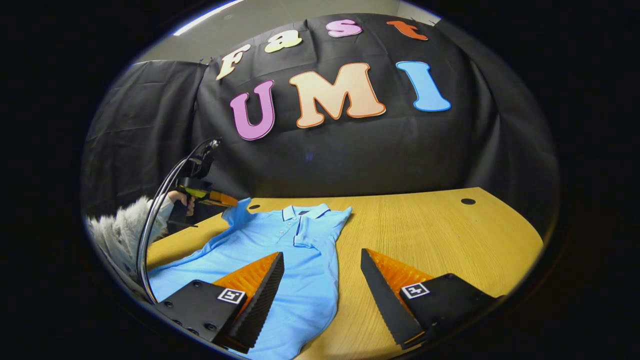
Prompt: Tell me how far into the scene the wooden table at x=450, y=235 sits, measured from the camera. Round it.
Response: About 26 centimetres from the camera.

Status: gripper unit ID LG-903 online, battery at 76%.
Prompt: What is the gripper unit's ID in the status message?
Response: LG-903

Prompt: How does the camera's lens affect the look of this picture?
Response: It gives a distorted, fisheye-style round view with black around the edges.

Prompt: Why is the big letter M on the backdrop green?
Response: The big letter M isn't green; it's a peach or light orange colour.

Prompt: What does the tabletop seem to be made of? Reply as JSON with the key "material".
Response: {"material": "wood"}

